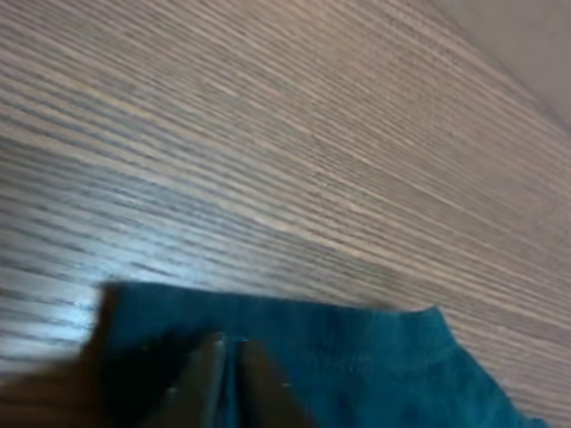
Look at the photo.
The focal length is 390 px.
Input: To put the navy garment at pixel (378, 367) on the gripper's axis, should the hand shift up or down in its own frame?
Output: down
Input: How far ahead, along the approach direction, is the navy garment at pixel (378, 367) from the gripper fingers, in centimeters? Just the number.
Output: 3.4
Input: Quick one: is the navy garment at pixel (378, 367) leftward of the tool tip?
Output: no
